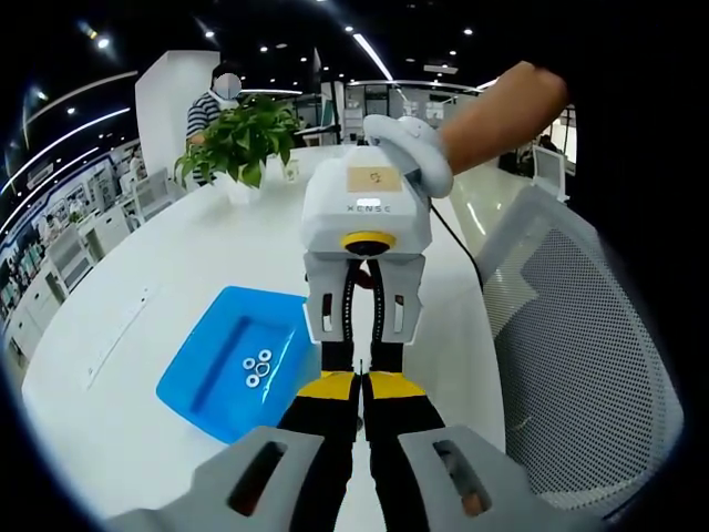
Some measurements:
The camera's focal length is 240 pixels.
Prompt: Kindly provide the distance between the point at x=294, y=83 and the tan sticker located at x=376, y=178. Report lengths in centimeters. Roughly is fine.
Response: 587 centimeters.

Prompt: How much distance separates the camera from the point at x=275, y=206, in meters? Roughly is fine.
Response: 0.61 meters.

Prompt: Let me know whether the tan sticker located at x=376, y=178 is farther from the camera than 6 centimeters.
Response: Yes.

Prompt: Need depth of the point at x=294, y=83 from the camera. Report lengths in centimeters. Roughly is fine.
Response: 399 centimeters.

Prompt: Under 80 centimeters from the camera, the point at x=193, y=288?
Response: Yes.

